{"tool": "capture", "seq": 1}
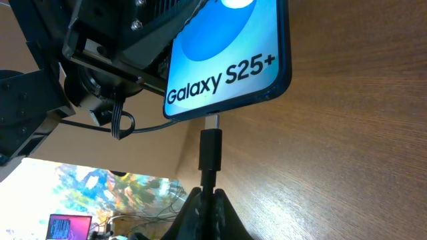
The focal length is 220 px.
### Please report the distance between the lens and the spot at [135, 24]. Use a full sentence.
Looking through the camera, the spot at [135, 24] is about 141 millimetres away.

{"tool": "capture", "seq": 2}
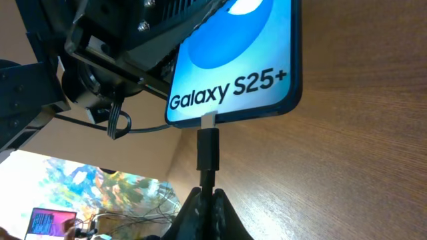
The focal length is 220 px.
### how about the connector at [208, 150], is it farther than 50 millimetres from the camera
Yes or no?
Yes

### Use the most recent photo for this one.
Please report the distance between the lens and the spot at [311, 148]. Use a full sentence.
The camera sees the spot at [311, 148] at a depth of 317 millimetres.

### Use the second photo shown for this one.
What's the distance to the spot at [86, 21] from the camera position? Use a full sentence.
The distance between the lens and the spot at [86, 21] is 141 millimetres.

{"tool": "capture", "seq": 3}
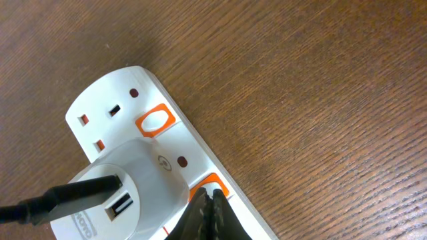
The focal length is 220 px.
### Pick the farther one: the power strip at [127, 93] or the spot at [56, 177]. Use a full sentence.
Ranking the power strip at [127, 93] and the spot at [56, 177] by depth, the farther comes out as the spot at [56, 177].

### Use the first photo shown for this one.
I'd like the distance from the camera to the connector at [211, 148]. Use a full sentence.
Along the camera's viewing axis, the connector at [211, 148] is 97 millimetres out.

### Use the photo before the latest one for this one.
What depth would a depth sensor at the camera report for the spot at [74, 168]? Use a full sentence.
The range from the camera to the spot at [74, 168] is 2263 millimetres.

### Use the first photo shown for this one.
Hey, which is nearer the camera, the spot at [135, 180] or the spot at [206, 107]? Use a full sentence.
Of the two, the spot at [135, 180] and the spot at [206, 107], the one nearest the camera is the spot at [206, 107].

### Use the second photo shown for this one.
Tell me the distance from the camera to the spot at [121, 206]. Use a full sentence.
Along the camera's viewing axis, the spot at [121, 206] is 2432 millimetres out.

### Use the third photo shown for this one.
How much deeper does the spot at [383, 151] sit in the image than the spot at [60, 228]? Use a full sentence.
The spot at [383, 151] is more remote from the camera than the spot at [60, 228] by 21 millimetres.

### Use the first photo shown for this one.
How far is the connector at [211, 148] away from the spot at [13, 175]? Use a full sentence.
The segment joining the connector at [211, 148] and the spot at [13, 175] has a length of 2774 millimetres.

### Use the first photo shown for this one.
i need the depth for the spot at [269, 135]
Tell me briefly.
The spot at [269, 135] is at a depth of 406 millimetres.

